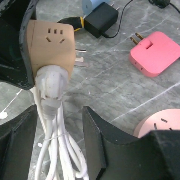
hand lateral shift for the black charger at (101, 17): Right 63 mm.
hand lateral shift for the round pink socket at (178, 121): Right 144 mm.
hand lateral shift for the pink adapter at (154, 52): Right 139 mm.
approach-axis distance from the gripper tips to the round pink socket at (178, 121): 17 mm.
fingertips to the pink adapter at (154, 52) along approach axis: 119 mm.
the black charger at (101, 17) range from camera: 267 mm.
